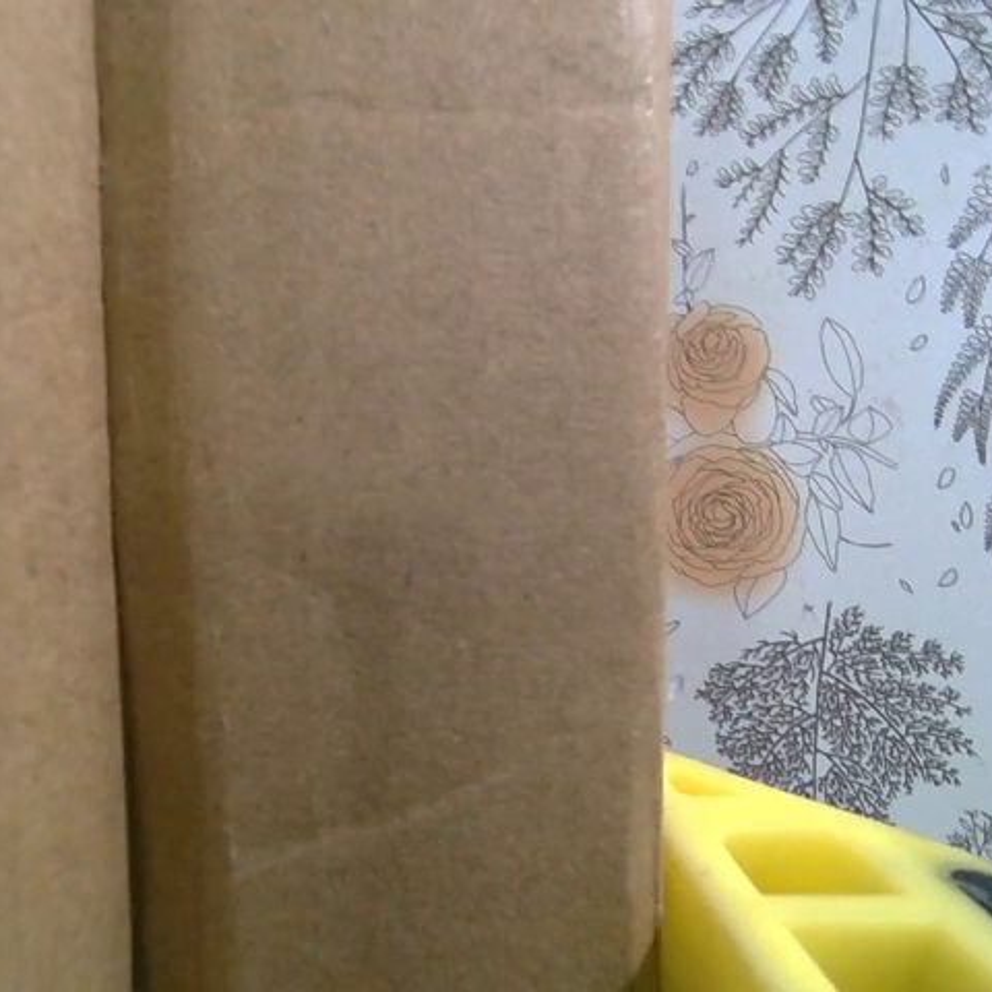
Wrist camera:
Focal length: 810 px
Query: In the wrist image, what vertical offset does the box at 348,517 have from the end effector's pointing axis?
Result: Up 1.8 inches.
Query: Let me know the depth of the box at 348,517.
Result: 2.3 inches.
